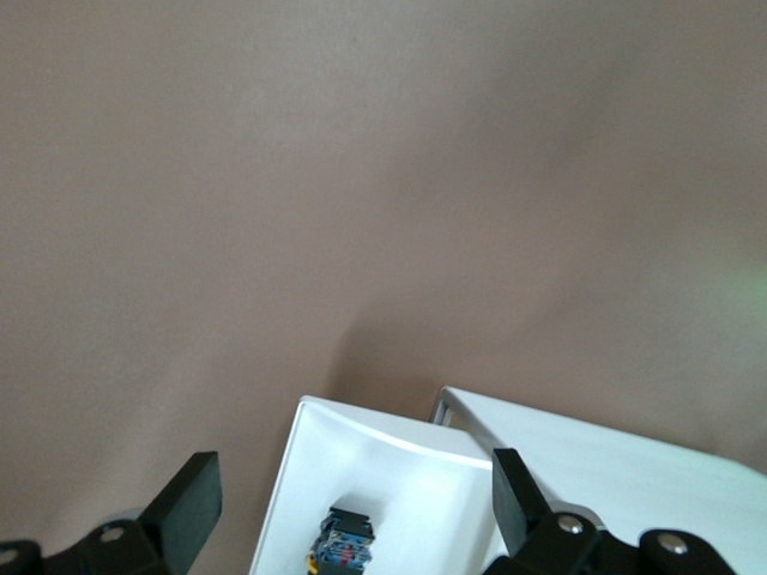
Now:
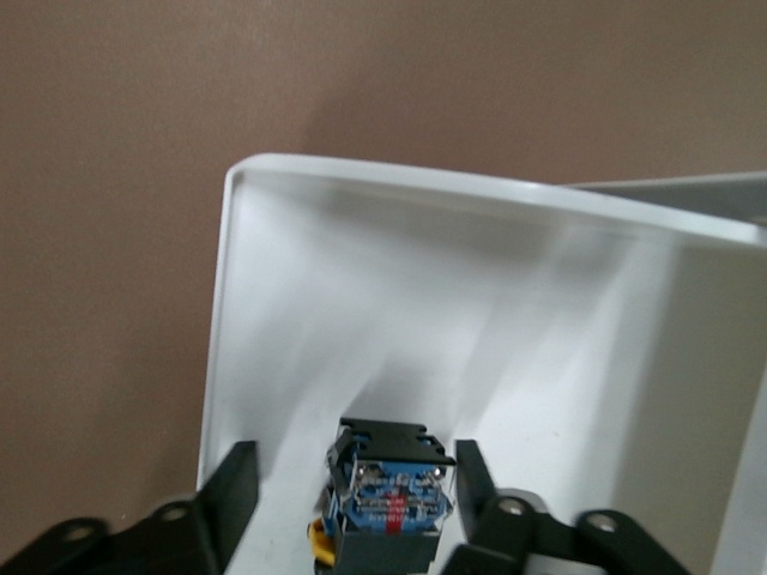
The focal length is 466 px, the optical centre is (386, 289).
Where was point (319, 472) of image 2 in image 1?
[315, 531]
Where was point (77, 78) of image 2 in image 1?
[232, 314]
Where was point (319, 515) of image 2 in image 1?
[312, 552]
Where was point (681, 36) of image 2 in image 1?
[560, 305]
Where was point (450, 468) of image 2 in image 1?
[373, 541]
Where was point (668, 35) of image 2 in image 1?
[551, 304]
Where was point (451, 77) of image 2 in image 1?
[419, 322]
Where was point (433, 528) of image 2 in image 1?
[361, 566]
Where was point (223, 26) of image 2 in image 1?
[304, 294]
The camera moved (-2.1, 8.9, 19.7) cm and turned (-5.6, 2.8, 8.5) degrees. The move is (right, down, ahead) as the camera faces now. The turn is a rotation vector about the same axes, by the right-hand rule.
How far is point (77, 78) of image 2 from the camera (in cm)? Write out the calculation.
Same point in image 1: (232, 314)
Lens distortion: small
Corrected for the turn = (232, 314) rotated by (5.6, -2.8, -8.5) degrees = (209, 293)
Parallax in y = 293 - 78 = 215 px
Pixels from centre = 293 - 289 = 4 px
Depth = (focal length * move down - pixels from centre * move ahead) / parallax = (466 * 8.9 - 4 * 19.7) / 215 = (4147.4 - 78.8) / 215 = 4068.6 / 215 = 18.9 cm
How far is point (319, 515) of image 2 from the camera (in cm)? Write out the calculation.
Same point in image 1: (312, 552)
Lens distortion: small
Corrected for the turn = (312, 552) rotated by (5.6, -2.8, -8.5) degrees = (328, 506)
Parallax in x = 328 - 319 = 9 px, too small to triangulate
Depth ≈ 16.1 cm
